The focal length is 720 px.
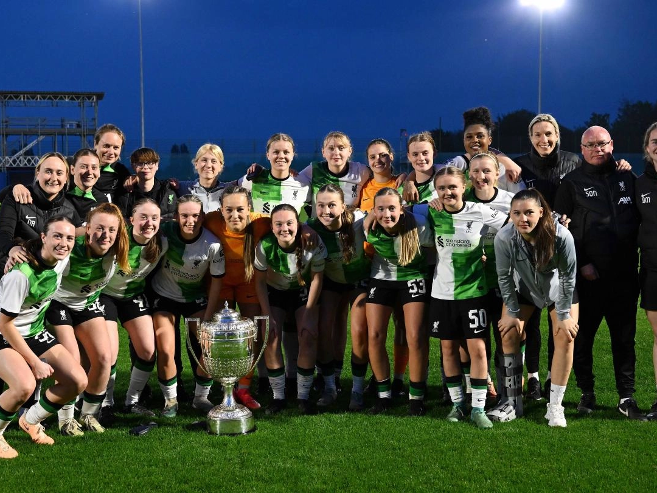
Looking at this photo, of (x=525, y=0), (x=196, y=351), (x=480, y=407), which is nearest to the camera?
(x=480, y=407)

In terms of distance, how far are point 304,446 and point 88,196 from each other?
7.26ft

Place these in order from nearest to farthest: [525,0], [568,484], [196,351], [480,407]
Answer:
1. [568,484]
2. [480,407]
3. [196,351]
4. [525,0]

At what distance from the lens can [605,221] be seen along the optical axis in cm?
453

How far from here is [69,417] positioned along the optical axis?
435 cm

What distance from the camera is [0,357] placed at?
398cm

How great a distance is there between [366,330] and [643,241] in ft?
6.08

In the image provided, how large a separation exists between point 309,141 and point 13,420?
34.3 meters

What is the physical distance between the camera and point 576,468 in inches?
143

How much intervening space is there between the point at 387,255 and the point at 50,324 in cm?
213

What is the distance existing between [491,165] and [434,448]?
5.91ft

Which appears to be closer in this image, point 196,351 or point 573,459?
point 573,459

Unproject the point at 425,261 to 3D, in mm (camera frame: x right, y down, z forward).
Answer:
(642, 99, 4770)

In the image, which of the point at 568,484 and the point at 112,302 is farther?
the point at 112,302

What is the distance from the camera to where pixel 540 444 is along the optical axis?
4002mm

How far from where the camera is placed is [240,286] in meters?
4.90

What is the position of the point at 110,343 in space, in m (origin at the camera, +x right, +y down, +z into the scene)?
(-1.35, 0.60, 4.49)

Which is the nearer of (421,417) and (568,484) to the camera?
(568,484)

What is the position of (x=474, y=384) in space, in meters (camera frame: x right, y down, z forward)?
(0.90, 0.85, 4.43)

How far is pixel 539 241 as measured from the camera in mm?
4189

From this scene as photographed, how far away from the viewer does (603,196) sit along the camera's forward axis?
4.56m

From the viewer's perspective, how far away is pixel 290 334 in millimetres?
5261

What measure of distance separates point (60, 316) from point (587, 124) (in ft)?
156
